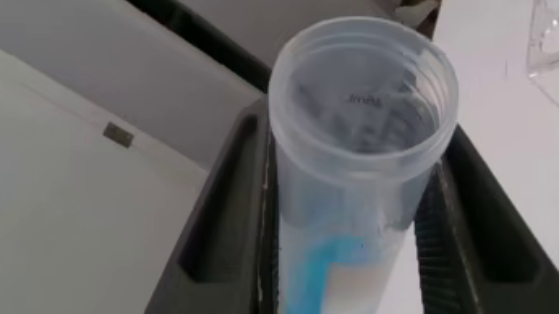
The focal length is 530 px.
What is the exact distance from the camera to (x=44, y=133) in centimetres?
76.8

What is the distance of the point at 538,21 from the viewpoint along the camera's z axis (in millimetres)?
323

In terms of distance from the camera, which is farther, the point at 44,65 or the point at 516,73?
the point at 44,65

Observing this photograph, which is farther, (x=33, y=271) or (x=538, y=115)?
(x=33, y=271)

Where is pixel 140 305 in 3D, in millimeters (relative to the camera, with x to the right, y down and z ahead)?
(-242, 258, 928)

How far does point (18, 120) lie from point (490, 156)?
647 millimetres

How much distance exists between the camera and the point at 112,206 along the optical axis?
834 mm

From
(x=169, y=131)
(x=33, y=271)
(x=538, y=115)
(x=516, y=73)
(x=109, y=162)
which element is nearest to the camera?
(x=538, y=115)

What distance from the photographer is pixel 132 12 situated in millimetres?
967

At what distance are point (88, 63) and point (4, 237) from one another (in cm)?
34.0

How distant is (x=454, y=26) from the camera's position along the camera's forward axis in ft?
1.713

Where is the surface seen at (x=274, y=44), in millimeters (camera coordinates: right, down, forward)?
(-13, -337, 1554)

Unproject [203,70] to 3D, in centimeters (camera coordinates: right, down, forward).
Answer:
(-14.9, -17.1, 102.8)

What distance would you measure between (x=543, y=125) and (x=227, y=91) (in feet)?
2.478

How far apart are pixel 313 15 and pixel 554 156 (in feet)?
4.439

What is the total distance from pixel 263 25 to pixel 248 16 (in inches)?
1.98

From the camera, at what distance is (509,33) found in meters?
0.450

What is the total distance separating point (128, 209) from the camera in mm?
840

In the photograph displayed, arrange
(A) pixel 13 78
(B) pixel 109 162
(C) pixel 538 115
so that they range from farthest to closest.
(B) pixel 109 162 > (A) pixel 13 78 > (C) pixel 538 115

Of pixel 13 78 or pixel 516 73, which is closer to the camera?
pixel 516 73

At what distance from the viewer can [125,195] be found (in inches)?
32.61

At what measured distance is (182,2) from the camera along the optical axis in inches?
55.81

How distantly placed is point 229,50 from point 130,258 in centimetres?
83.7
